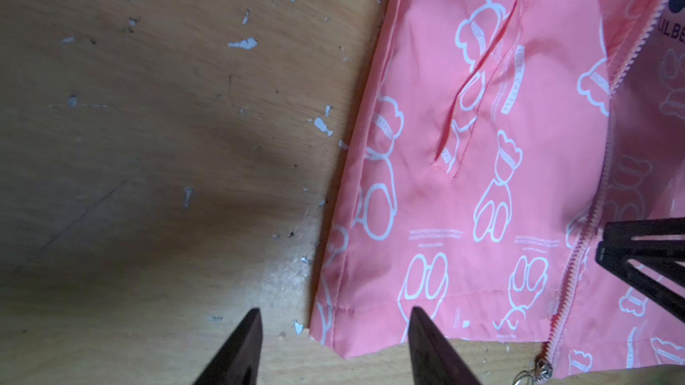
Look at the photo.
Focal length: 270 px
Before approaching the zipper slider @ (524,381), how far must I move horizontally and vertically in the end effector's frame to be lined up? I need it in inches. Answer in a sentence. You'd move 6.4 inches to the right and 6.3 inches down.
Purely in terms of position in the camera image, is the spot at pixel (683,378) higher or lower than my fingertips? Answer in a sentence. In the camera image, the spot at pixel (683,378) appears lower than the fingertips.
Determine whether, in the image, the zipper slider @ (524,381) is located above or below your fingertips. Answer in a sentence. The zipper slider @ (524,381) appears below the fingertips in the image.
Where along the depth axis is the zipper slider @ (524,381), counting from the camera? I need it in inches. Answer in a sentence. Its depth is about 8.7 inches.
